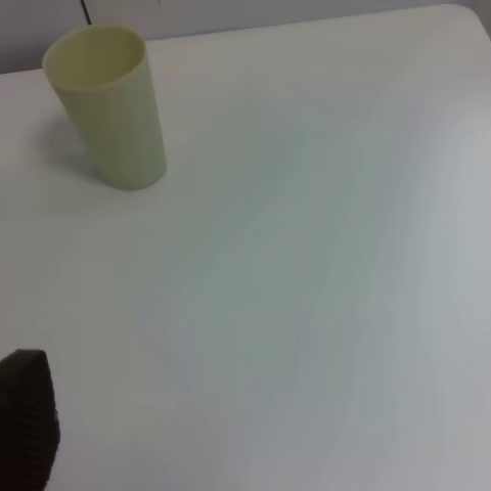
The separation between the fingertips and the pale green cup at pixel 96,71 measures 444mm.
